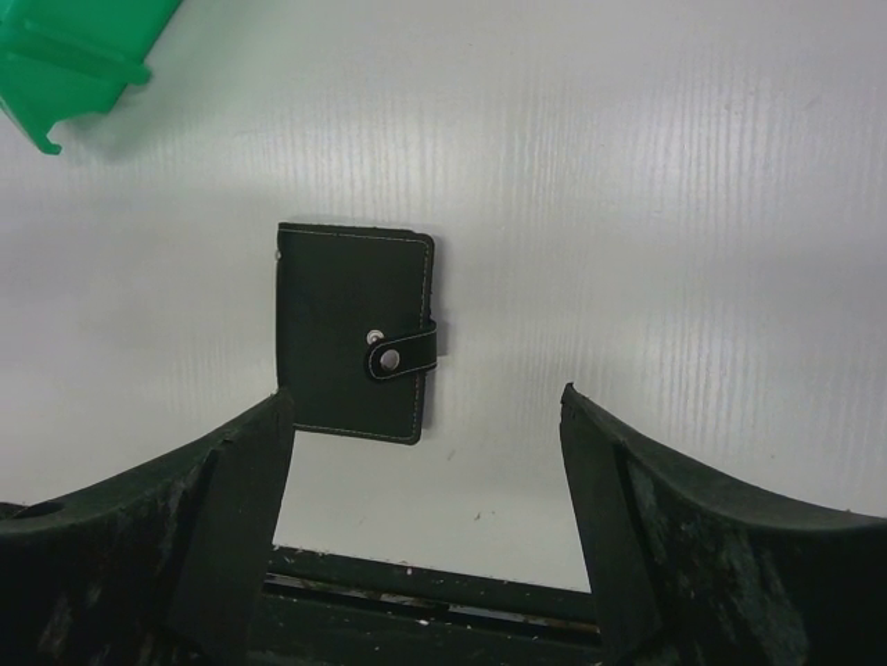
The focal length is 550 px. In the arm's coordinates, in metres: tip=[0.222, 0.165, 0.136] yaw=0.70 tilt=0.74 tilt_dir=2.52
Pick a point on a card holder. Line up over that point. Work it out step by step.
Card holder: pixel (355, 326)
Where the gripper would land: (491, 336)
Gap right in the image: about -0.065 m
Gap up in the image: about 0.006 m
Image right, in the arm's axes = (cos(yaw), sin(yaw)) = (cos(0.70), sin(0.70)) = (0.765, 0.644)
Image up, in the arm's axes = (-sin(yaw), cos(yaw)) = (-0.644, 0.765)
Move = gap right * image right + gap up * image up = -0.065 * (0.765, 0.644) + 0.006 * (-0.644, 0.765) = (-0.054, -0.037) m
Target = tip + move = (0.222, 0.165) + (-0.054, -0.037) = (0.168, 0.128) m
Distance to move = sqrt((-0.054)^2 + (-0.037)^2) = 0.065 m
Lined up already (within 0.02 m)? 0.065 >= 0.02, so no
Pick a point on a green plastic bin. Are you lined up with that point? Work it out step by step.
Green plastic bin: pixel (72, 54)
Where the gripper would land: (491, 336)
Gap right in the image: about -0.174 m
Gap up in the image: about 0.129 m
Image right, in the arm's axes = (cos(yaw), sin(yaw)) = (cos(0.70), sin(0.70)) = (0.765, 0.644)
Image up, in the arm's axes = (-sin(yaw), cos(yaw)) = (-0.644, 0.765)
Move = gap right * image right + gap up * image up = -0.174 * (0.765, 0.644) + 0.129 * (-0.644, 0.765) = (-0.216, -0.013) m
Target = tip + move = (0.222, 0.165) + (-0.216, -0.013) = (0.006, 0.152) m
Distance to move = sqrt((-0.216)^2 + (-0.013)^2) = 0.216 m
Lined up (within 0.02 m)? 0.216 >= 0.02, so no
